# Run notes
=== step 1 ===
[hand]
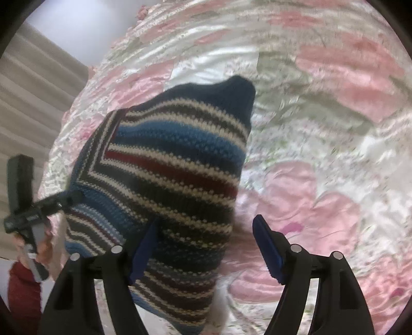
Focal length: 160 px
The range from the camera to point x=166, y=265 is 0.116 metres.
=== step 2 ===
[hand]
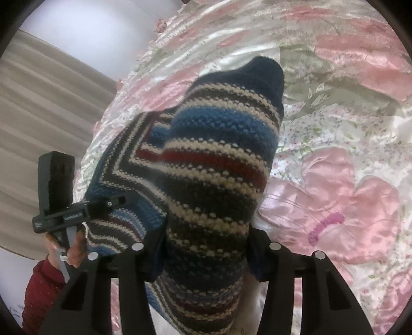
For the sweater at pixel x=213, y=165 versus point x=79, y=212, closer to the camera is the sweater at pixel x=213, y=165.
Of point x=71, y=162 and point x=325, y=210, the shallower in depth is point x=325, y=210.
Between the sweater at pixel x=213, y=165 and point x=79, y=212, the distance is 0.156 metres.
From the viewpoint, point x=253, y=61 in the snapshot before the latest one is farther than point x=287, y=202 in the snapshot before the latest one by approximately 0.047 metres.
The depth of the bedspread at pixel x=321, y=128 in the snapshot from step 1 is 0.155 metres.
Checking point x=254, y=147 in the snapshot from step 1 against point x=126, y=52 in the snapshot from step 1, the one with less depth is point x=254, y=147 in the snapshot from step 1.
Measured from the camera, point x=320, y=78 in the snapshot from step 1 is 0.161 metres away.
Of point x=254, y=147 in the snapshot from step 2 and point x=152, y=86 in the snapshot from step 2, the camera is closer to point x=254, y=147 in the snapshot from step 2.
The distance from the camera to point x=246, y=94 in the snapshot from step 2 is 0.098 metres.
